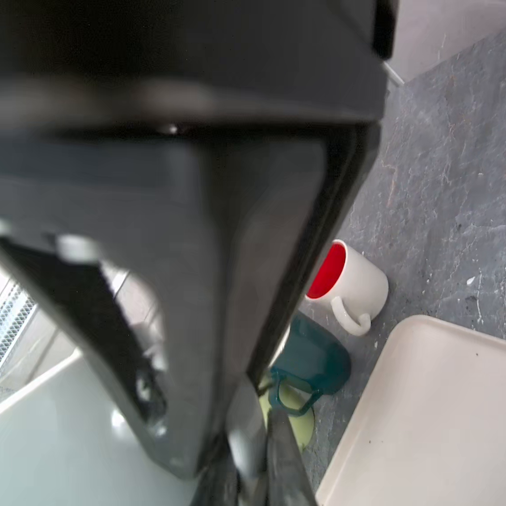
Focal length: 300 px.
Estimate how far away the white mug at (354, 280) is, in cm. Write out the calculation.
Physical span: about 7.7 cm
Endpoints: (332, 311), (369, 261)
Span in pixels = sqrt((369 - 332)^2 + (311 - 261)^2) = 62 px
Depth = focal length * physical span / span in pixels = 300 * 7.7 / 62 = 37.3 cm
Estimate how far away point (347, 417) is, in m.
0.354
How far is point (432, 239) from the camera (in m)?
0.374
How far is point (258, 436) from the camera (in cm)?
7.1
